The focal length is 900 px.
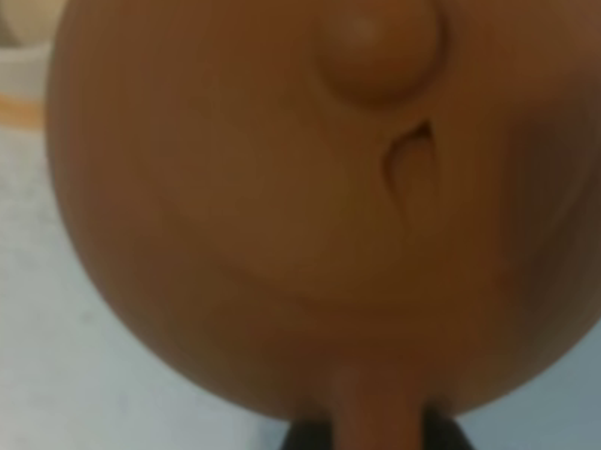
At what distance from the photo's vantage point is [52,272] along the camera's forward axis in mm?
273

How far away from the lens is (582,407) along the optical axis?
0.274m

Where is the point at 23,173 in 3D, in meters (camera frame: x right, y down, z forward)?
(-0.083, -0.016, 0.278)

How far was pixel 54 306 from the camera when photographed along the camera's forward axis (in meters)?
0.272

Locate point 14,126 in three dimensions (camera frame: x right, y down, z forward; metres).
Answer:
(-0.086, -0.030, 0.280)

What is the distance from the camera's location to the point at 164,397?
0.271 meters

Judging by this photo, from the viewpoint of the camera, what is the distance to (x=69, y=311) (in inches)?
10.70

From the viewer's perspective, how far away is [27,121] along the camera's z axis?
277 mm

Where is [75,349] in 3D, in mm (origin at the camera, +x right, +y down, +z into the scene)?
(-66, 37, 270)

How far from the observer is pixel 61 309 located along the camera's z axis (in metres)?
0.272

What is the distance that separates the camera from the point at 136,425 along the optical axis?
26.9cm

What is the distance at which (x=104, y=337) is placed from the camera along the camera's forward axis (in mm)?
271
